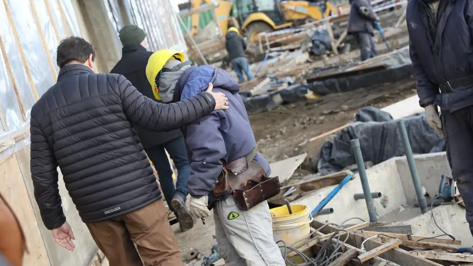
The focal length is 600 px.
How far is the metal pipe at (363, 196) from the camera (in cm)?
541.0
